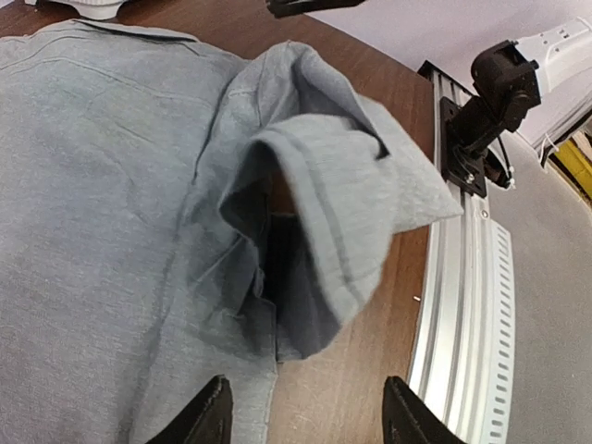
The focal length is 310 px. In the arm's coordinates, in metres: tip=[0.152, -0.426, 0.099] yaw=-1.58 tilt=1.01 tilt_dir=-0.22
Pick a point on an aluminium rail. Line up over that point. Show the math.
Aluminium rail: at (462, 305)
Where the gripper would land: (259, 395)
Offset right in the picture ≈ 0.179 m
Offset up in the picture ≈ 0.072 m
Picture right, in the arm's axes = (cos(yaw), sin(yaw)) = (cos(-1.58), sin(-1.58)) = (-0.009, -1.000)
Picture up, in the arm's axes = (-sin(yaw), cos(yaw)) = (1.000, -0.009)
Move = offset right × picture right + offset up × picture up = 0.179 × (-0.009, -1.000) + 0.072 × (1.000, -0.009) = (0.070, -0.180) m
Goal = tip + move = (0.152, -0.426) + (0.070, -0.180) = (0.222, -0.606) m
Length of the move = √(0.070² + (-0.180)²) = 0.193 m
Lined up before moving (within 0.02 m)? 0.193 ≥ 0.02, so no
